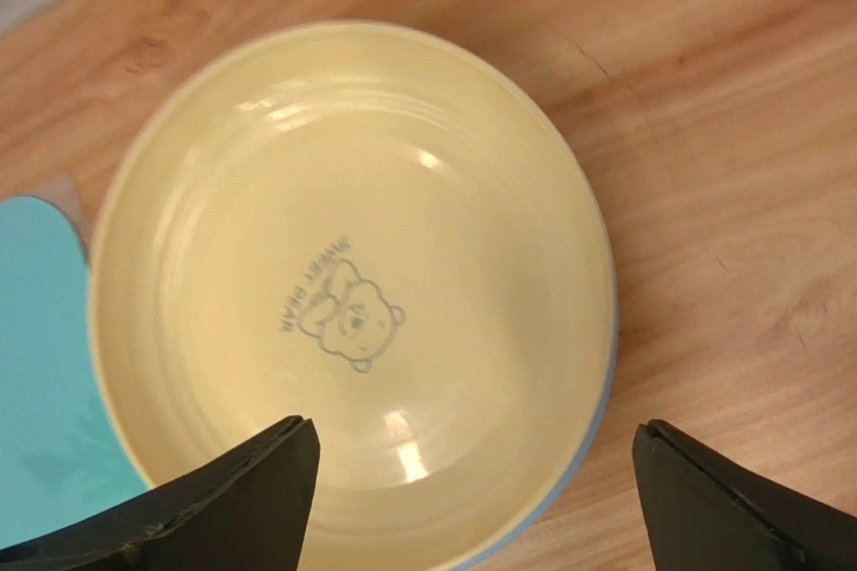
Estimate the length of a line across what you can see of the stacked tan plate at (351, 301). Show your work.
Real size ~ 20.2 cm
Edges: (130, 150), (585, 449)
Apparent size = sqrt((585 - 130)**2 + (449 - 150)**2) = 544 px
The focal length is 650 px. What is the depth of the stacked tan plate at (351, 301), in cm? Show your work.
Depth = focal length * real size / apparent size = 650 * 20.2 / 544 = 24.1 cm
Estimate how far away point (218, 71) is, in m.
0.24
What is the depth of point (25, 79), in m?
0.31
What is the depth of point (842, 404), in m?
0.24
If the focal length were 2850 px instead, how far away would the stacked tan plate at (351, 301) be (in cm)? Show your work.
Depth = focal length * real size / apparent size = 2850 * 20.2 / 544 = 105.8 cm
